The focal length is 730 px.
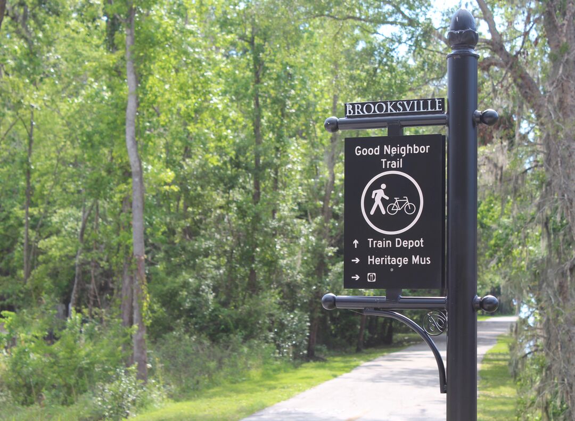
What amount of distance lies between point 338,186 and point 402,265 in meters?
25.5

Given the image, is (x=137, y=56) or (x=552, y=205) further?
(x=137, y=56)

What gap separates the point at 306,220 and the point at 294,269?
13.1 ft

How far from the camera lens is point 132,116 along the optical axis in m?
16.0

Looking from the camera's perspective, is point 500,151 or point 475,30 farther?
point 500,151

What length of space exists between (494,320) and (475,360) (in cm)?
6497

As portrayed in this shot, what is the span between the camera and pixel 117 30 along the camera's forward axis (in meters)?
19.4

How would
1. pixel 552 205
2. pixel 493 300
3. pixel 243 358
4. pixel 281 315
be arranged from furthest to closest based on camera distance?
pixel 281 315 > pixel 243 358 > pixel 552 205 > pixel 493 300

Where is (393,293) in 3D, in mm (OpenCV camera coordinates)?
(493, 387, 3396)

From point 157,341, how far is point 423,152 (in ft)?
64.6

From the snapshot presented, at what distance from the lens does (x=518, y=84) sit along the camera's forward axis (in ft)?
42.3

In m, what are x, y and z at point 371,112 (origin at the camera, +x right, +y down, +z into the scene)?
(0.42, -0.49, 3.60)

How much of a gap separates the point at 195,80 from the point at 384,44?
14.8ft

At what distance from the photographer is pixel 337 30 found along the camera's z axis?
18.1 metres

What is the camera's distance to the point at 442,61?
49.8ft

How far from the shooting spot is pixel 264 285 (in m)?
25.1

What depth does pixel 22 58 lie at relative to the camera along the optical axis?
20219 millimetres

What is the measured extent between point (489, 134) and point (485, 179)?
1.17m

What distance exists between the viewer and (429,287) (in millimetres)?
3330

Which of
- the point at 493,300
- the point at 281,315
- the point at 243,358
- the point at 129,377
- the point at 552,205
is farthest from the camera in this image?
the point at 281,315

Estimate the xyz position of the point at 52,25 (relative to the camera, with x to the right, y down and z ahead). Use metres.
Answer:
(-6.85, -5.42, 21.28)

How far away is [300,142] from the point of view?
27.8 m

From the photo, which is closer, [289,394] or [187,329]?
[289,394]
